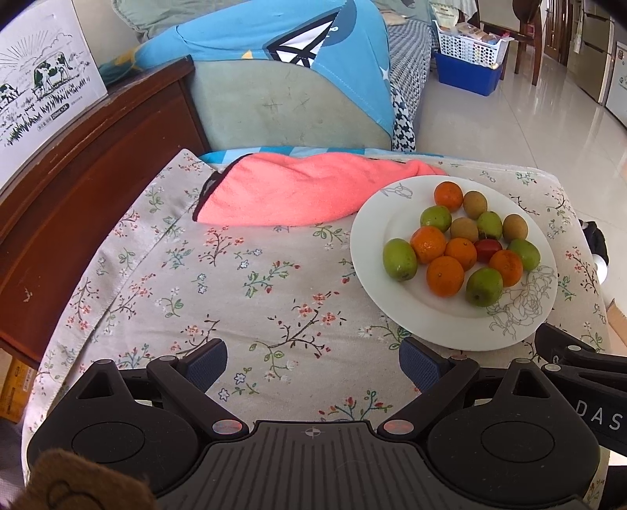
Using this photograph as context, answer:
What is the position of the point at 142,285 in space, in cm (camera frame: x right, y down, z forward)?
(-19.6, 1.5, 29.4)

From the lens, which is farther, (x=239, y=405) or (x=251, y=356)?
(x=251, y=356)

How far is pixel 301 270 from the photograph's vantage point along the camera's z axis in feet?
0.899

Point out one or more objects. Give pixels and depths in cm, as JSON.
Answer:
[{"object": "wooden cabinet", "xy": [78, 165], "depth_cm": 24.9}, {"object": "blue cloth", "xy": [356, 72], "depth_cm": 31.5}, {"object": "pink towel", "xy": [290, 192], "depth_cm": 31.0}, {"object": "white plate", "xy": [372, 220], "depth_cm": 28.1}]

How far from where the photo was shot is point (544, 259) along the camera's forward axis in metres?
0.222

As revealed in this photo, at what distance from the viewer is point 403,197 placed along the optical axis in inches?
11.72

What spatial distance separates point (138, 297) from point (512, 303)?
1.228 ft

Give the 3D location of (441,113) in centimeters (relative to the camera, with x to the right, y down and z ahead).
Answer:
(59.1, -73.4, 112.5)

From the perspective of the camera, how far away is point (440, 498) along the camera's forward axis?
38mm

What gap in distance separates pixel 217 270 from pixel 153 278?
0.086m

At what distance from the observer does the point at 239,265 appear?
0.289m

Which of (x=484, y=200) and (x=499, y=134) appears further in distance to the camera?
(x=499, y=134)

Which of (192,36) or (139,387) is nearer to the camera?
(139,387)

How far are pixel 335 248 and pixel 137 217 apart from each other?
259mm

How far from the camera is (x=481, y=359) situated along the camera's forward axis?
0.632 feet

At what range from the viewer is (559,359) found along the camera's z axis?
0.111 m

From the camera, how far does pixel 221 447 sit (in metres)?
0.053

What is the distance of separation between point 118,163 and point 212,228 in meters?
0.170
